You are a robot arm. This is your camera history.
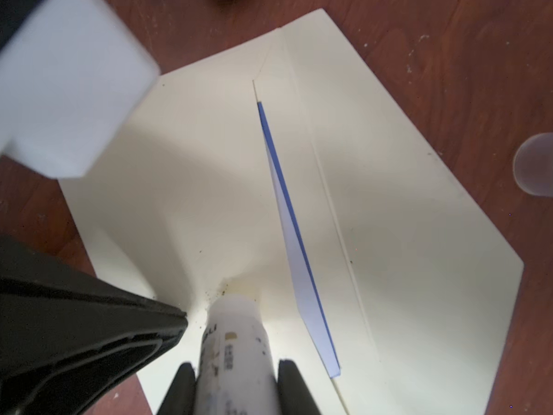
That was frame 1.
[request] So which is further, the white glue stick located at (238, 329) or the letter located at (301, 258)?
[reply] the letter
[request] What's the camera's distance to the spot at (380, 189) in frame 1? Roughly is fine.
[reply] about 0.15 m
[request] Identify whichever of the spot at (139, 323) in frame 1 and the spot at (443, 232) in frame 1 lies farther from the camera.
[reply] the spot at (443, 232) in frame 1
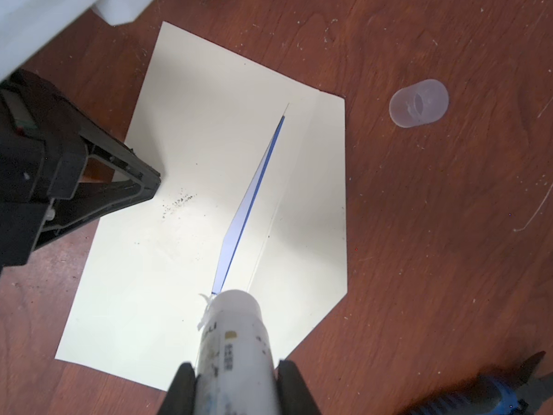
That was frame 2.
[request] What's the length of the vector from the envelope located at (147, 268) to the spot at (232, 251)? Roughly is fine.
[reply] about 0.06 m
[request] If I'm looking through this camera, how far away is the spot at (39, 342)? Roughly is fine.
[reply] about 0.19 m
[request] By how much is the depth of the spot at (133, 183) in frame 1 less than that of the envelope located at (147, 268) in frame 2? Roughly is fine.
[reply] 0.07 m
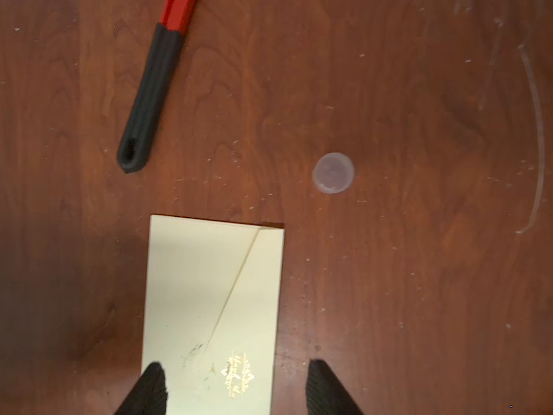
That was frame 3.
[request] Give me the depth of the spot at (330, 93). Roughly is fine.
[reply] about 0.24 m
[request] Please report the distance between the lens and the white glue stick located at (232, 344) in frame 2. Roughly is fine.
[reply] about 0.09 m
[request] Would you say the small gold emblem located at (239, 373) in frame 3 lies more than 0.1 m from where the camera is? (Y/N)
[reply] Y
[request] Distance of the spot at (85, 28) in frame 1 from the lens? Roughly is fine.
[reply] about 0.04 m
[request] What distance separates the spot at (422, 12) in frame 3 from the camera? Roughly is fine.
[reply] about 0.23 m
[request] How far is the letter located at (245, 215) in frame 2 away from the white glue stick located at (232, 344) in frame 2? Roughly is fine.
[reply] about 0.13 m
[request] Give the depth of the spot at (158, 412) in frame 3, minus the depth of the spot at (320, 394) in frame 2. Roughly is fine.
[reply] -0.16 m
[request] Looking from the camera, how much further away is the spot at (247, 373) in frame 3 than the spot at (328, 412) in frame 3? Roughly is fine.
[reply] about 0.17 m
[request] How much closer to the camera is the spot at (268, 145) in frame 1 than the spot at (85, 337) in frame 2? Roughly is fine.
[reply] 0.06 m
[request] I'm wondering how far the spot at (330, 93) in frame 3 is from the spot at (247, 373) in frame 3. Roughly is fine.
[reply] about 0.21 m
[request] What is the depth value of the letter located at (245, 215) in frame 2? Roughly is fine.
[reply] about 0.21 m
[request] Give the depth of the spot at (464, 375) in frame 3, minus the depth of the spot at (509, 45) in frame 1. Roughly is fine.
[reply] 0.09 m
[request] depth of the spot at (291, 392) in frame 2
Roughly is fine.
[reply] about 0.08 m
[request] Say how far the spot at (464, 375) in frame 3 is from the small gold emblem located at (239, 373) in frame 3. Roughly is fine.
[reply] about 0.16 m
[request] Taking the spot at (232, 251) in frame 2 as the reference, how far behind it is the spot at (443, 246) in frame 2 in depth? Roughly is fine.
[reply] about 0.04 m
